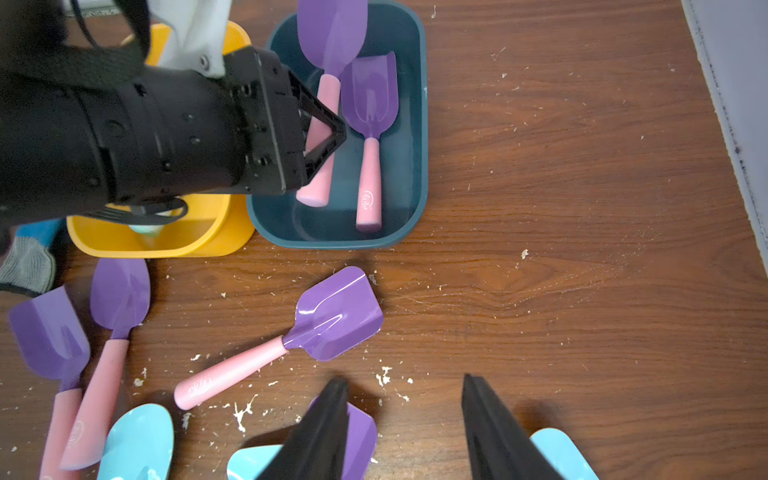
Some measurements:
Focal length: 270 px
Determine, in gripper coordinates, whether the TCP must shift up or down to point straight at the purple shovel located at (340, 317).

down

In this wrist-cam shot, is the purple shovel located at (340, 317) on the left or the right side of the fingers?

left

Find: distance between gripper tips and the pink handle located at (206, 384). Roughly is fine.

approximately 0.25 meters

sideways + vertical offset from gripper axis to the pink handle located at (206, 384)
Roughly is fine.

0.18 meters to the left and 0.14 meters down

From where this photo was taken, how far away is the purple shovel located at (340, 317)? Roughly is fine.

approximately 0.27 meters

